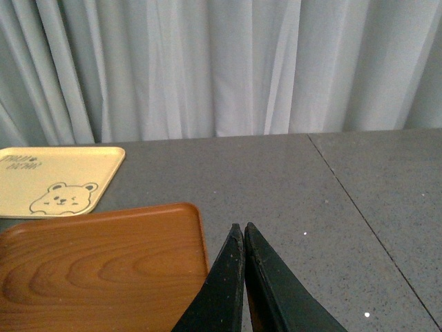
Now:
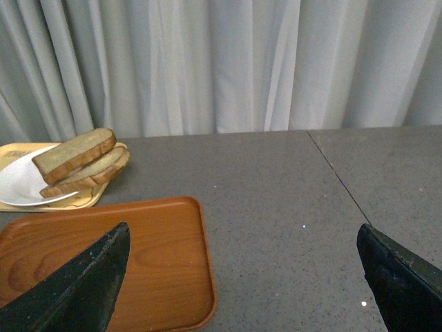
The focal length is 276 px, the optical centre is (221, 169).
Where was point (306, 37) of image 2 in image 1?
[306, 39]
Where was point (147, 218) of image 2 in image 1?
[145, 225]
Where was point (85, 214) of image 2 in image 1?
[82, 221]
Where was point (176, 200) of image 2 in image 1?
[175, 207]
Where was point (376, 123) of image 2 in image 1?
[377, 126]
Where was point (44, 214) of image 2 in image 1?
[41, 221]
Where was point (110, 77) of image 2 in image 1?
[108, 81]
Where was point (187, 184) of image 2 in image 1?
[186, 189]
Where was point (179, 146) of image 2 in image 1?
[178, 150]
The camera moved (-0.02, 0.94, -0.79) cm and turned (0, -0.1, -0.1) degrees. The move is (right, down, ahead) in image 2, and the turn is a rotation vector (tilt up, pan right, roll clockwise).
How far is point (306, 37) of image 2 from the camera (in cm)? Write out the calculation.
In image 1: (306, 39)
Lens distortion: small
With the camera's turn undone = (306, 39) rotated by (0, 0.1, 0.1) degrees = (307, 39)
Shift in y = 39 - 37 = 2 px, too small to triangulate
Estimated depth ≈ 57.7 cm
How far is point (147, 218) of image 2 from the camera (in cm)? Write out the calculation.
In image 1: (145, 225)
Lens distortion: small
With the camera's turn undone = (145, 225) rotated by (0, 0.1, 0.1) degrees = (145, 225)
Shift in y = 225 - 218 = 7 px, too small to triangulate
Estimated depth ≈ 45.0 cm
